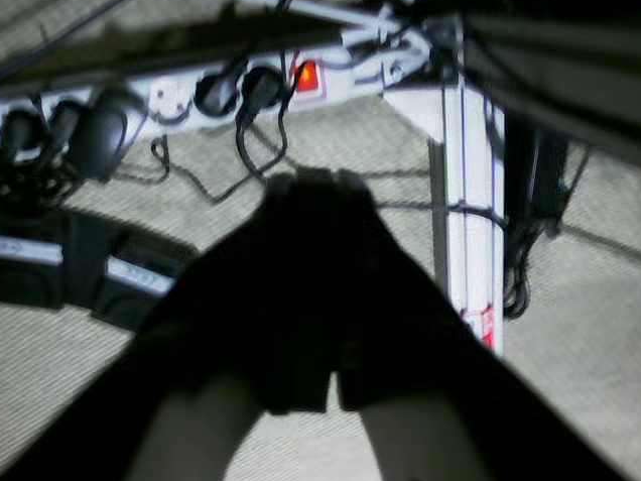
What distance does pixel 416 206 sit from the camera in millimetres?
641

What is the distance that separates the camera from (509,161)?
580 millimetres

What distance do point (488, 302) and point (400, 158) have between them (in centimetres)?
19.8

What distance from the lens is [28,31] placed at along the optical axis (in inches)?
20.60

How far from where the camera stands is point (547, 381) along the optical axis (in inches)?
32.04

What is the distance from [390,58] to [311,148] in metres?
0.14

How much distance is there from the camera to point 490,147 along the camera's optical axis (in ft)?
1.88

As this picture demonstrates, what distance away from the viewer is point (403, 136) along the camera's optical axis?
0.61m

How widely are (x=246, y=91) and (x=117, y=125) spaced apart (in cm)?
11.3

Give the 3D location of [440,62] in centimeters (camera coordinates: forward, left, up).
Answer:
(52.3, -11.5, 17.1)

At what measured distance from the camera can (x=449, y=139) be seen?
0.57 metres

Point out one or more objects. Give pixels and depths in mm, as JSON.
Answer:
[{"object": "white table leg", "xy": [475, 259], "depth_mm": 626}, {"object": "lit red switch", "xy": [308, 78], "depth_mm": 495}]

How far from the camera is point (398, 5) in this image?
1.658 feet

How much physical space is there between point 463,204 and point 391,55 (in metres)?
0.18

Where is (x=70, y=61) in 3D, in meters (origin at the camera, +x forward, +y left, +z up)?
(0.544, 0.254, 0.182)
